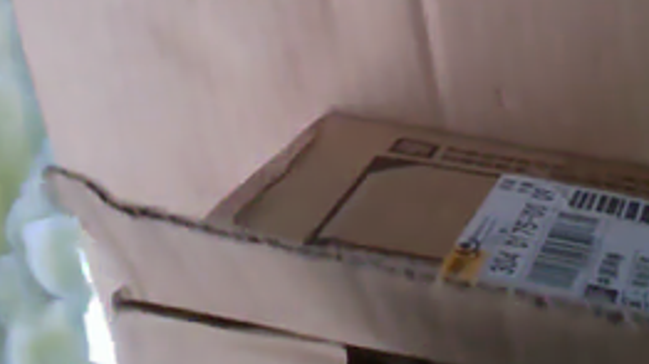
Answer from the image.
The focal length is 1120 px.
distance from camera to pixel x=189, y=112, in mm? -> Roughly 385 mm from the viewpoint.
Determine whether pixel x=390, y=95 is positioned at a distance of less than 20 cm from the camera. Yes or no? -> No.
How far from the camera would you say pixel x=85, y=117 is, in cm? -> Roughly 40.0 cm.
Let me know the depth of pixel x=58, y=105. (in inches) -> Depth: 15.9 in.
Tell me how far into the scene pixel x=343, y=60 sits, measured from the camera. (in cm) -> The camera is 36.1 cm from pixel x=343, y=60.
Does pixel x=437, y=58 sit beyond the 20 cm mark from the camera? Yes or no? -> Yes.
